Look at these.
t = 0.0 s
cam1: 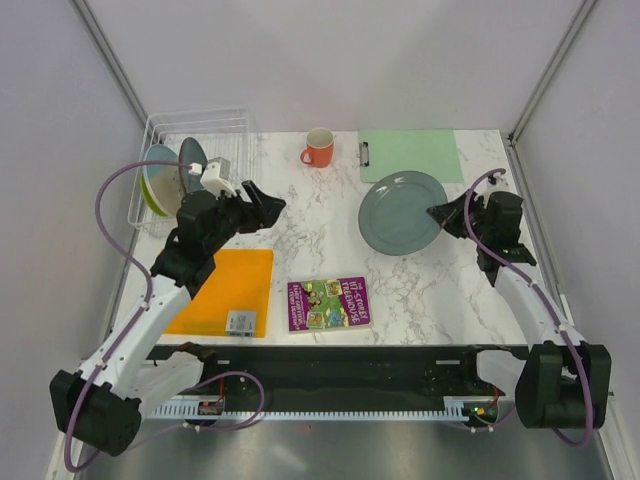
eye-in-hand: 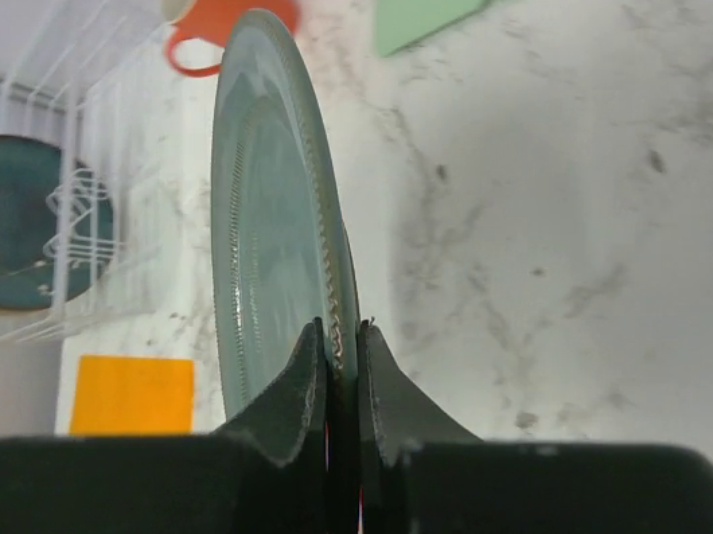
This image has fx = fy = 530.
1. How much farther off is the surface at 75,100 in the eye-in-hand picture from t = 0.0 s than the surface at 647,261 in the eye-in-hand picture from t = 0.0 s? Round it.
About 0.60 m.
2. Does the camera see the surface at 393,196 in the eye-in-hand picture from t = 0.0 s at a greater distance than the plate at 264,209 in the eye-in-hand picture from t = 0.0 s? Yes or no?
Yes.
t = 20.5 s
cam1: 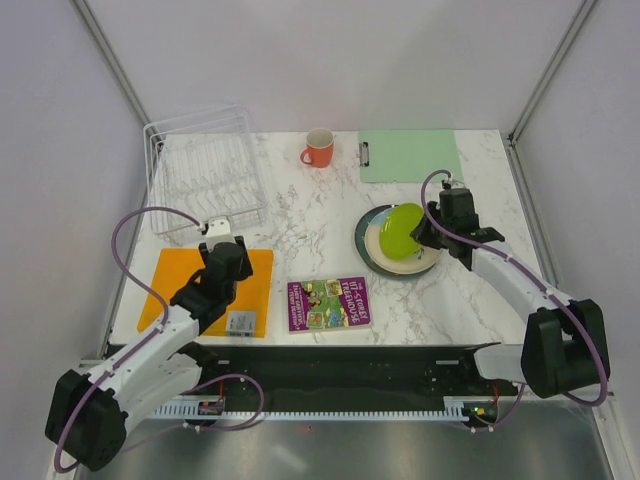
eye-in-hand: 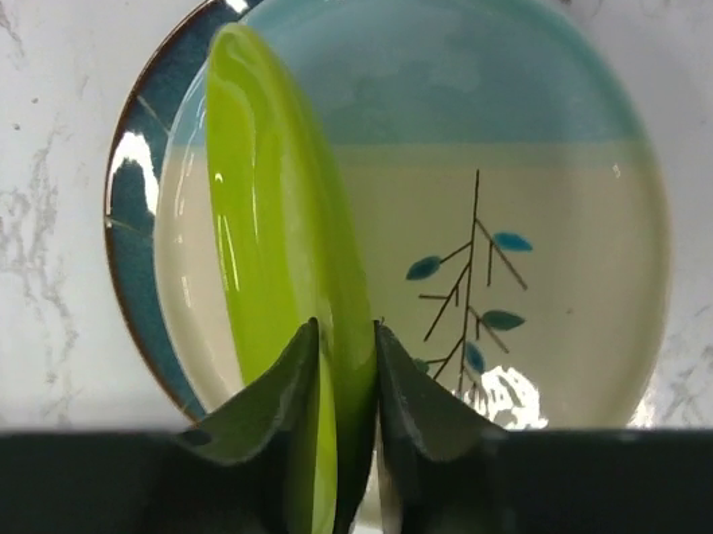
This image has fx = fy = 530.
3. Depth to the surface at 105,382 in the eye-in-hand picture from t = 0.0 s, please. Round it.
About 0.67 m.
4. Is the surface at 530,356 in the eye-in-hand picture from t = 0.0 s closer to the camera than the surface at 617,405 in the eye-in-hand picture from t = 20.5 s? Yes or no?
No.
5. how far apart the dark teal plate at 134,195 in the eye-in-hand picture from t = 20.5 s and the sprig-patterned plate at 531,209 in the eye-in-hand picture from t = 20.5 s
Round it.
About 0.18 m.
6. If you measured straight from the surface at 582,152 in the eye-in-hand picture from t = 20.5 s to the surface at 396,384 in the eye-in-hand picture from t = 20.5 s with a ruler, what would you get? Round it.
About 0.10 m.
